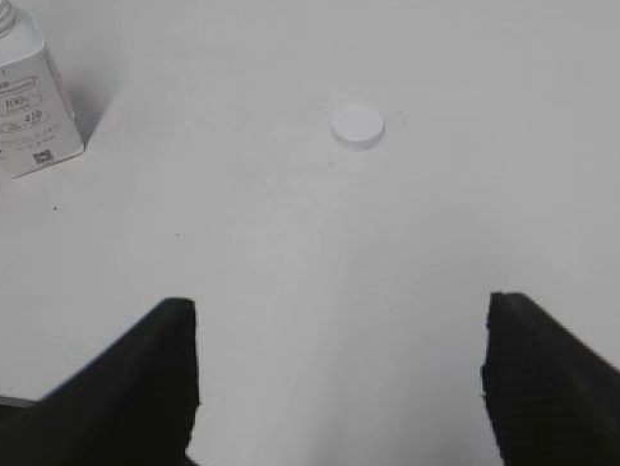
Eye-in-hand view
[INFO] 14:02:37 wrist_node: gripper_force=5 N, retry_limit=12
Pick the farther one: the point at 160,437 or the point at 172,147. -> The point at 172,147
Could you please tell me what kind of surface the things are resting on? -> They are resting on a plain, pale white or light grey flat surface that looks like a tabletop.
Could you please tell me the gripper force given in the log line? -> 5 N
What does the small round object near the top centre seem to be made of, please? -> It seems to be made of white plastic.
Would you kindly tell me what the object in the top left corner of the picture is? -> It is a white bottle with printed text on its side, only partly in view.
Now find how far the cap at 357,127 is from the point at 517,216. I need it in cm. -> 13.2 cm
